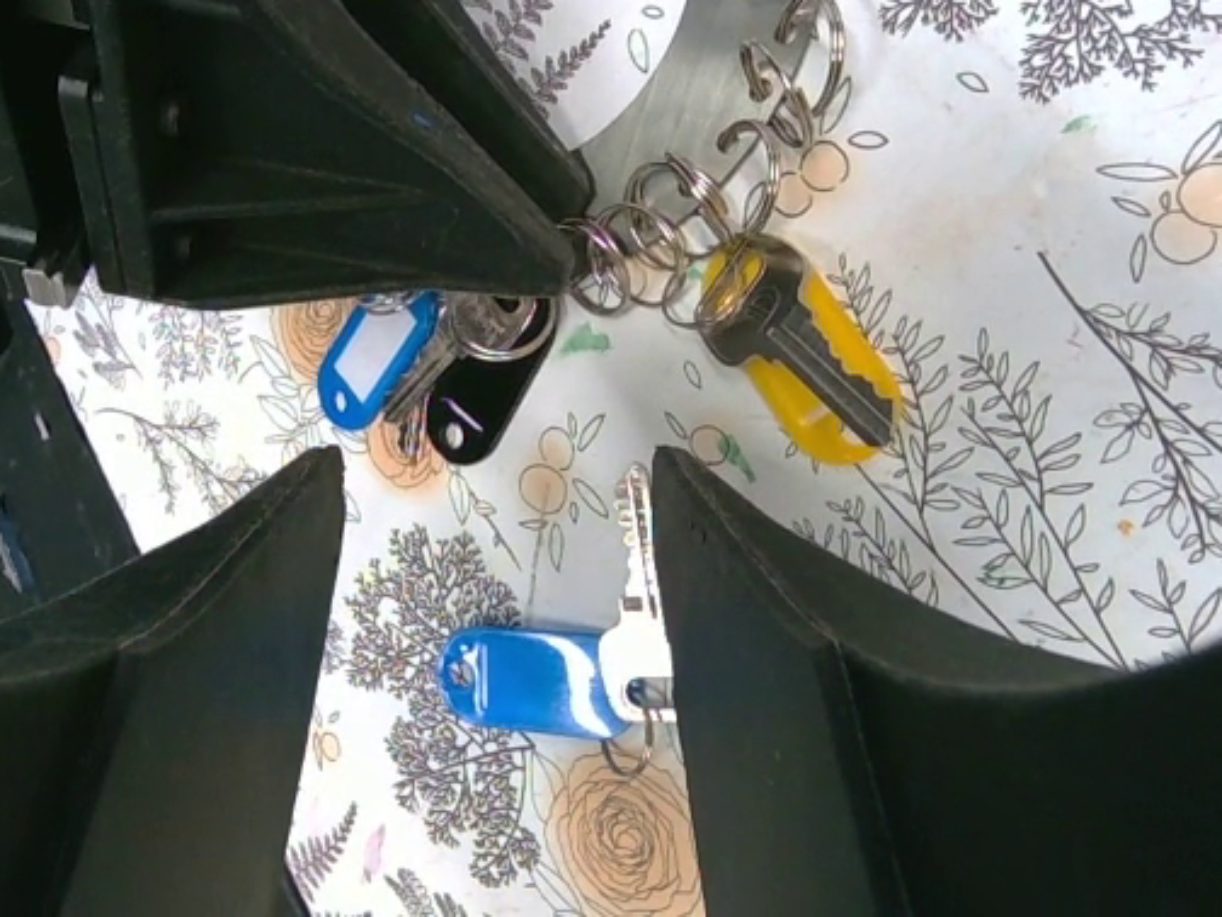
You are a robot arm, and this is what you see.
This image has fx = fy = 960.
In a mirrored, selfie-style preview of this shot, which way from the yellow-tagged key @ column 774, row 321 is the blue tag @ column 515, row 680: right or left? right
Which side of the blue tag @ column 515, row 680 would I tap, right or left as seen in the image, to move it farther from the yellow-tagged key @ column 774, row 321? right
